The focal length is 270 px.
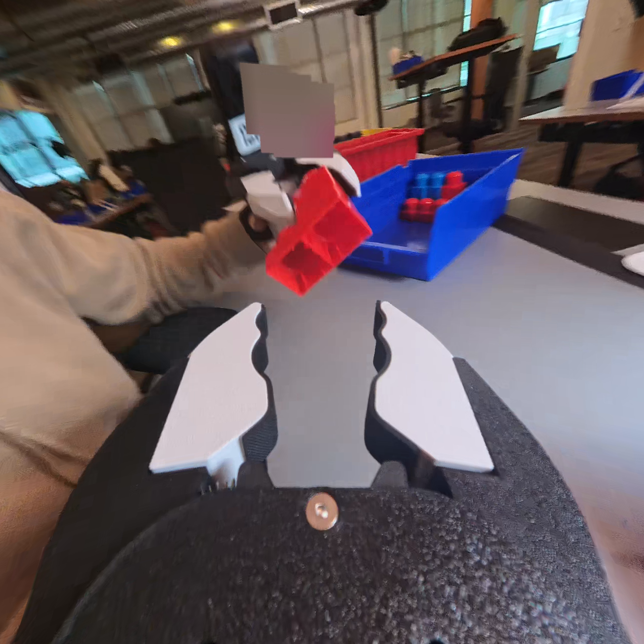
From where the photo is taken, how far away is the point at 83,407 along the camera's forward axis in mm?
260

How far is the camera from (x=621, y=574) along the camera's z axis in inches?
5.33

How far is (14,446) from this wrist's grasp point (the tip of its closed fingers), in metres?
0.270

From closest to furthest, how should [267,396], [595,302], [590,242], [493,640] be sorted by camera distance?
[493,640] < [267,396] < [595,302] < [590,242]

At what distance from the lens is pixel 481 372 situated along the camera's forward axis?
9.70 inches

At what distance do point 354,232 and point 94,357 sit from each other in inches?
12.29

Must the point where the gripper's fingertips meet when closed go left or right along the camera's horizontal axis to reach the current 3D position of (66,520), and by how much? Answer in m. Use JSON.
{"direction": "left", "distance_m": 0.049}

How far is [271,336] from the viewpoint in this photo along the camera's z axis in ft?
1.198

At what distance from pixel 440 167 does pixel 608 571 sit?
601 millimetres

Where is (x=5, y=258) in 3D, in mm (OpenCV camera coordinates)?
(-301, -60, 256)

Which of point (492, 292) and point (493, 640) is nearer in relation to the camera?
point (493, 640)

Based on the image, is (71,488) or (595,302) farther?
(595,302)

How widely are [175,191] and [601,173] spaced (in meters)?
3.497

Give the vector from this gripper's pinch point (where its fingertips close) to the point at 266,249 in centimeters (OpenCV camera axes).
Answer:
(-6.2, -7.4, 16.0)

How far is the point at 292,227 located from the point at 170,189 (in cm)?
122.7

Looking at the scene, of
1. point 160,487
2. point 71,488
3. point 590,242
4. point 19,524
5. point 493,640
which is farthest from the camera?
point 590,242

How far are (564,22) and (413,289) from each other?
708.5cm

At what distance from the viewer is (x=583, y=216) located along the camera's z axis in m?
0.429

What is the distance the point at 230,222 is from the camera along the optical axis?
354 mm

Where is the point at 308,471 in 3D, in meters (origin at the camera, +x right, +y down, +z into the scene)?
(-0.010, 0.117, 0.212)

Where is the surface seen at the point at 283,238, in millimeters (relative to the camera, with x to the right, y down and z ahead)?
(-24, -52, 167)

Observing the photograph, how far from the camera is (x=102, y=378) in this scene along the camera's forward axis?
0.951ft

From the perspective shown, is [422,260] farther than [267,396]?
Yes

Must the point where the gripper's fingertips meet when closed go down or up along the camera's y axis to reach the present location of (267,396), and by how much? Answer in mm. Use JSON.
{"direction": "down", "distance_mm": 30}

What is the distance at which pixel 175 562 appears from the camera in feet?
0.143

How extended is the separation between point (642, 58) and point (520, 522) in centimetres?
237.6

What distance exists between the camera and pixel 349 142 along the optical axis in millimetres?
954
